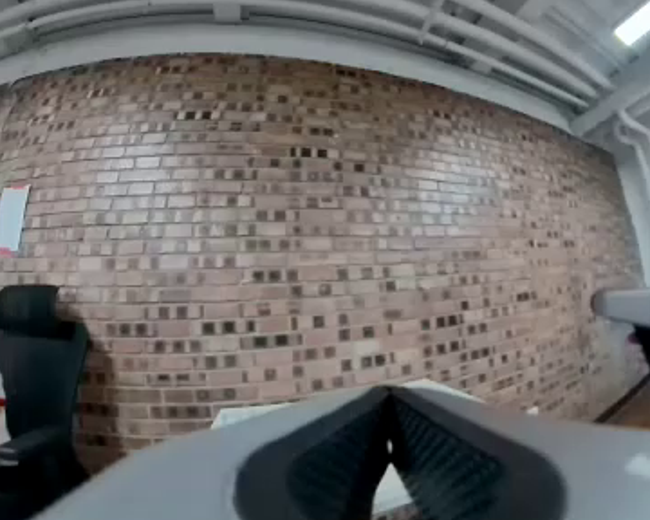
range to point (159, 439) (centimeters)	81
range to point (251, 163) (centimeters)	106
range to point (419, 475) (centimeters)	8
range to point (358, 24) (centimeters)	138
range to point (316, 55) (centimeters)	120
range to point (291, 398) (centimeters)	92
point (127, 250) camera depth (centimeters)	92
